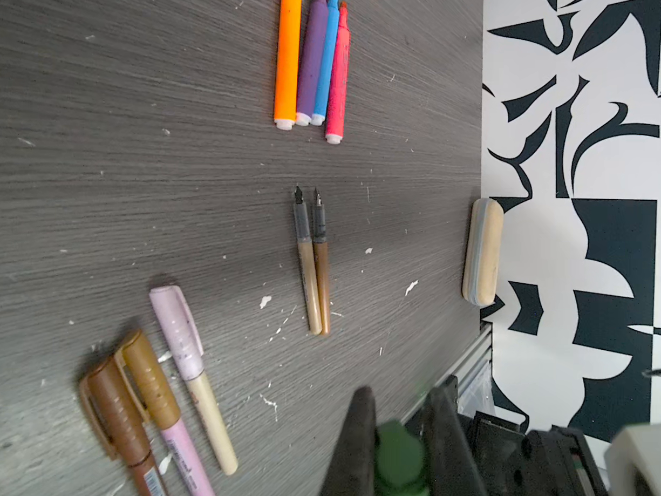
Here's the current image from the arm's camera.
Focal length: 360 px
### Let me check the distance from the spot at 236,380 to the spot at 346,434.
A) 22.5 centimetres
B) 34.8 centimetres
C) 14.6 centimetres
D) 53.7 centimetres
A)

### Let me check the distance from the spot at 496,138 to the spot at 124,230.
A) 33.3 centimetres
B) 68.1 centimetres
B)

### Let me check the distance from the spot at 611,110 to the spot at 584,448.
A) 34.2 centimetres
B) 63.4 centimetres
B)

